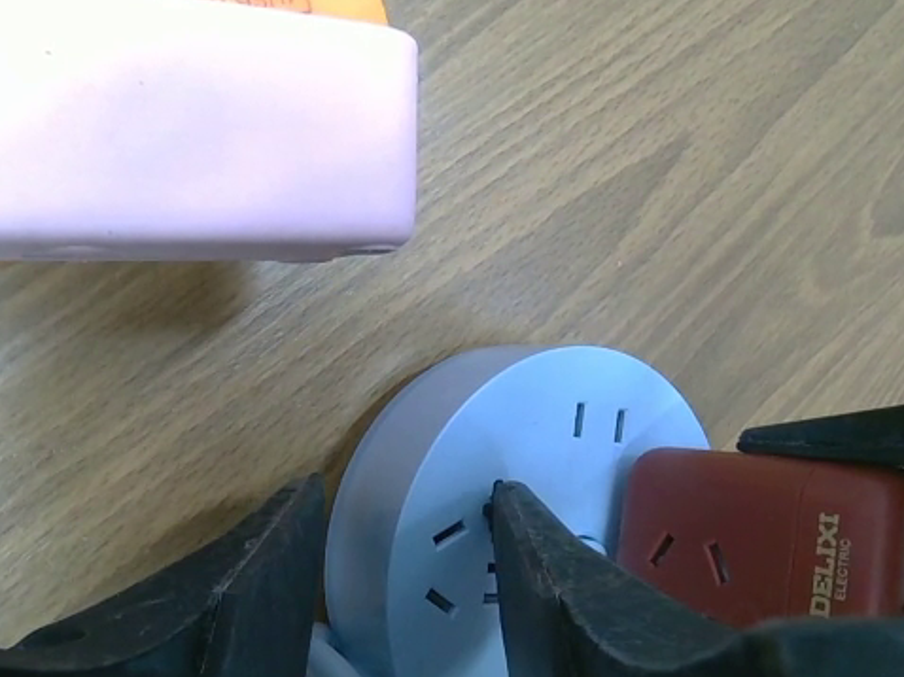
Does a tool sliding straight from the round white socket hub to the pale pink power strip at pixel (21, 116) move toward the image's right edge?

No

A vertical partition drawn in the image halfway between the round white socket hub and the pale pink power strip splits the picture in two. Which part holds the pale pink power strip: right or left?

Left

Suppose the round white socket hub were placed in the pale pink power strip's spot. Would it appear smaller in the camera image than it does now?

No

Cutting a taut straight cable from the camera to each object, which object, the pale pink power strip or the round white socket hub, gets the shorter cable?

The pale pink power strip

